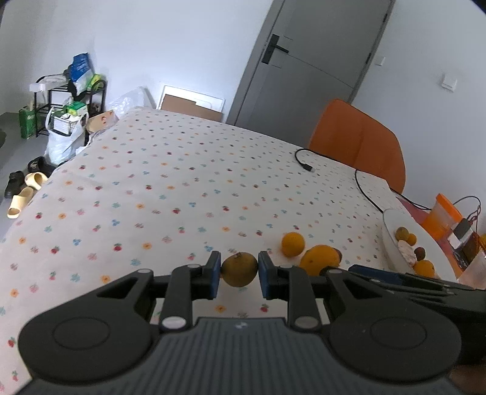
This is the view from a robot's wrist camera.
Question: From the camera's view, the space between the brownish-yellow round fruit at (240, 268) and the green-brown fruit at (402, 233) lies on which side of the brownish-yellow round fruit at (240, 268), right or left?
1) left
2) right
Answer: 2)

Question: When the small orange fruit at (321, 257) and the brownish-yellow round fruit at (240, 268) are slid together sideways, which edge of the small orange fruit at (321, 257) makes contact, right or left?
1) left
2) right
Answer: 1)

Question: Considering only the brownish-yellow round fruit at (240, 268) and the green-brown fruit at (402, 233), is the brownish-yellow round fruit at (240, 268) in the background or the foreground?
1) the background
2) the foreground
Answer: 2)

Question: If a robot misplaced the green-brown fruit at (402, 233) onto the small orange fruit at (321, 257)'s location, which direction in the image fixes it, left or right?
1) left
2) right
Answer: 2)

